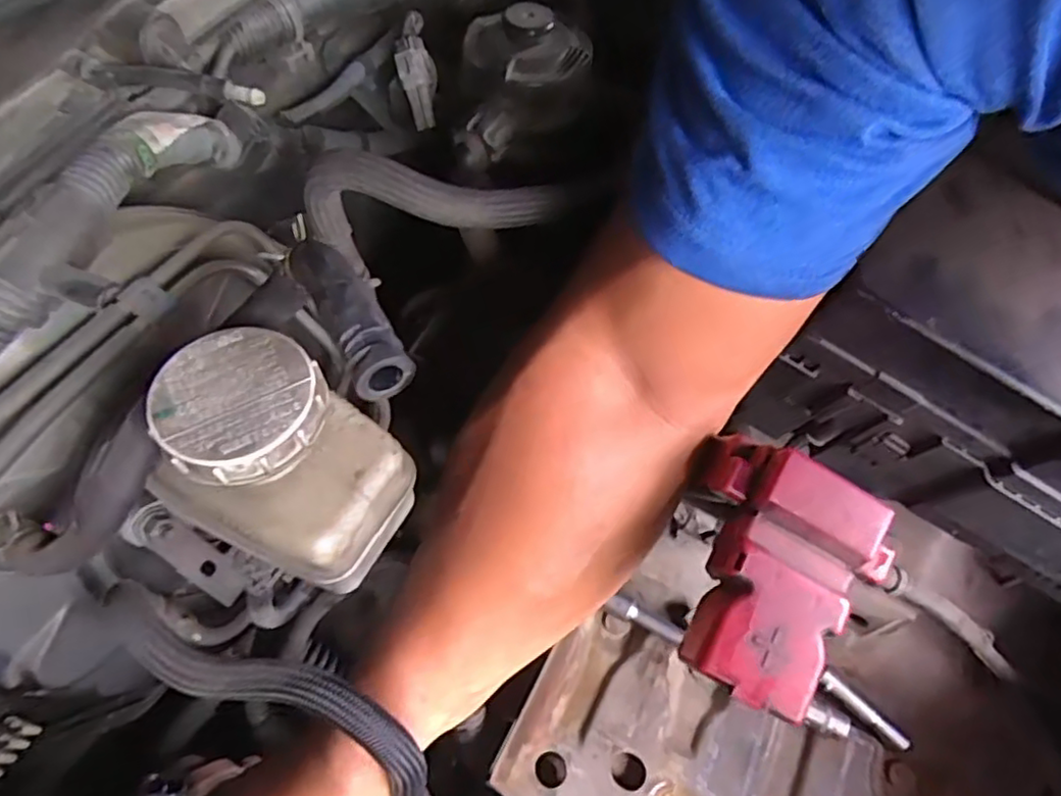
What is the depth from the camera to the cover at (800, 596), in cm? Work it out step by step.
Opposite edges: (817, 461), (698, 672)
Physical span across the view ≈ 10.2 cm
Apparent span = √((817 - 698)² + (672 - 461)²) = 242 px
Focal length ≈ 660 px
Distance = focal length · physical span / apparent span = 660 · 10.2 / 242 = 27.8 cm
